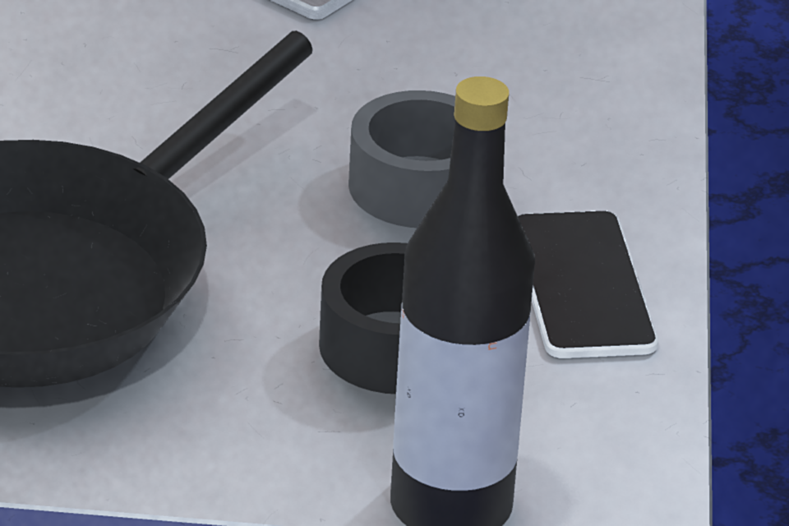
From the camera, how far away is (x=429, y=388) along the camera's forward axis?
1.907 metres

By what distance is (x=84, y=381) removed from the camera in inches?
81.78

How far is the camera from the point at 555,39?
243.7 cm

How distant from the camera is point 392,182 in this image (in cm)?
221.4

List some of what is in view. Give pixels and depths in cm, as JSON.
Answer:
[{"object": "bottle", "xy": [463, 333], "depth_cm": 187.6}]

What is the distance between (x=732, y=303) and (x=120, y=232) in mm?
1507

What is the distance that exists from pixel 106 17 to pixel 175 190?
11.71 inches

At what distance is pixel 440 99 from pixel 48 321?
1.109ft

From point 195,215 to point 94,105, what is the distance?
217 millimetres

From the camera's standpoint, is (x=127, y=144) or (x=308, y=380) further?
(x=127, y=144)

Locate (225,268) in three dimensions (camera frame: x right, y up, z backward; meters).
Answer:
(-0.114, -0.004, -2.183)

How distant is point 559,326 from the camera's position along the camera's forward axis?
2135 mm

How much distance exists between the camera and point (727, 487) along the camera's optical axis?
3.343m

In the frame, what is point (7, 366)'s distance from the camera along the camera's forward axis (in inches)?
80.28

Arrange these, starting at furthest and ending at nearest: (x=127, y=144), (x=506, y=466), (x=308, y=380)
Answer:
(x=127, y=144), (x=308, y=380), (x=506, y=466)

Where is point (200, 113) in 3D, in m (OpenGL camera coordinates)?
(-0.133, 0.103, -2.232)

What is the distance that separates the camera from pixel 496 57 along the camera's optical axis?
2412 millimetres

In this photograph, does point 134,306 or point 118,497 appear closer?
point 118,497
